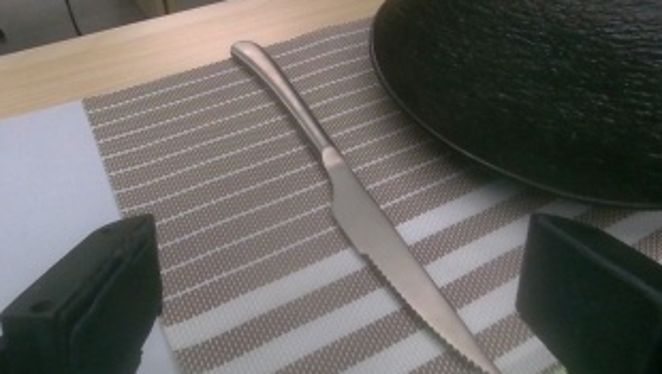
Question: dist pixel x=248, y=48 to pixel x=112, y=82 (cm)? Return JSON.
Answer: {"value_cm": 9.6}

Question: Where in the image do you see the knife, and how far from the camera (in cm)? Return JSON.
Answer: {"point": [366, 214], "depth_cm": 21.1}

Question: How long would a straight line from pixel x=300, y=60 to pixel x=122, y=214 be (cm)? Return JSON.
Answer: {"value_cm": 14.2}

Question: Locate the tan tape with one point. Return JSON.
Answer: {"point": null}

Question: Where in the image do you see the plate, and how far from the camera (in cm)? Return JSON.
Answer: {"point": [579, 71], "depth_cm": 27.9}

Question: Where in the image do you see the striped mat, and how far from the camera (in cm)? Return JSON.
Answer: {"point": [248, 231], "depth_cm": 20.3}

